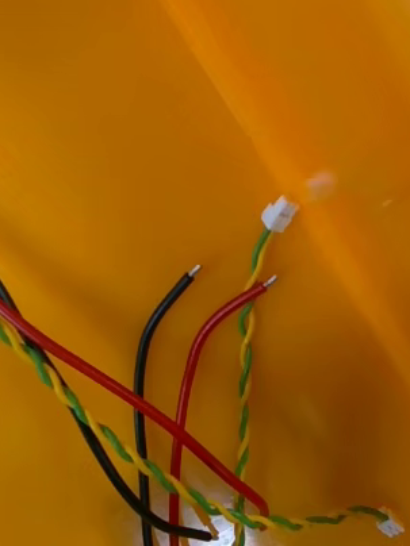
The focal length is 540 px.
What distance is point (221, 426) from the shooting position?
0.104 m

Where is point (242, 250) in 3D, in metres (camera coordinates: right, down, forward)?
(0.007, -0.004, 0.096)

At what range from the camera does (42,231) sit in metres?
0.095

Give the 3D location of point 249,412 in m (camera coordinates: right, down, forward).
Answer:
(0.009, 0.028, 0.103)

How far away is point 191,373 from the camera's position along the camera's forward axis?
0.328 feet

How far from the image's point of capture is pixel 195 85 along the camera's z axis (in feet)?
0.295

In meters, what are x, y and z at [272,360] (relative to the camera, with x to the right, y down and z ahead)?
(0.013, 0.017, 0.101)

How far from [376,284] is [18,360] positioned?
6.8 cm

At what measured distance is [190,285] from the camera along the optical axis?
0.098 metres

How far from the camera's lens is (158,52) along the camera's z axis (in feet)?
0.292

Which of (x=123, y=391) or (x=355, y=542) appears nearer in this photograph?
(x=123, y=391)

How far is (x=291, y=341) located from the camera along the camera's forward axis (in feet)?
0.329

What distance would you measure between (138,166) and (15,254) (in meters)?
0.027

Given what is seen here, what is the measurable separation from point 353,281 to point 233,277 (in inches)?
0.87

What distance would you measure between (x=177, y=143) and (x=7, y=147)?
0.094 feet

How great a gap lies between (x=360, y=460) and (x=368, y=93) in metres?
0.070

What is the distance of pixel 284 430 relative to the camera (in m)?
0.104

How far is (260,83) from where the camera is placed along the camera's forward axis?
0.090 metres

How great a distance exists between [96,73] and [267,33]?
28 mm

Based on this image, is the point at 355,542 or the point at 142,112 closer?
the point at 142,112
